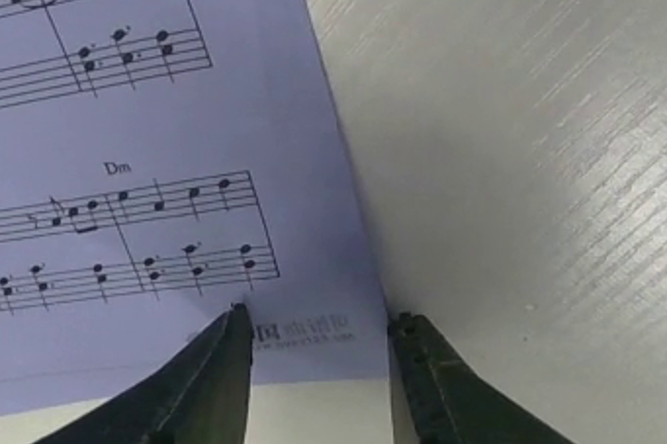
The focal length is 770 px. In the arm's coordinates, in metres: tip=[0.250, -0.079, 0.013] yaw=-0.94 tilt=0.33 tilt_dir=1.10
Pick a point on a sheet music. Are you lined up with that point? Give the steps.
Sheet music: pixel (22, 88)
Spot straight below the gripper: (328, 316)
Gap right in the image ≈ -0.055 m
Gap up in the image ≈ 0.045 m
Image right, in the arm's axes = (cos(yaw), sin(yaw)) = (cos(-0.94), sin(-0.94)) = (0.590, -0.808)
Image up, in the arm's axes = (-sin(yaw), cos(yaw)) = (0.808, 0.590)
Move = gap right × image right + gap up × image up = -0.055 × (0.590, -0.808) + 0.045 × (0.808, 0.590) = (0.004, 0.071) m
New position = tip + move = (0.250, -0.079) + (0.004, 0.071) = (0.254, -0.008) m
Length of the move = √(0.004² + 0.071²) = 0.071 m
Lined up (within 0.02 m)? 0.071 ≥ 0.02, so no
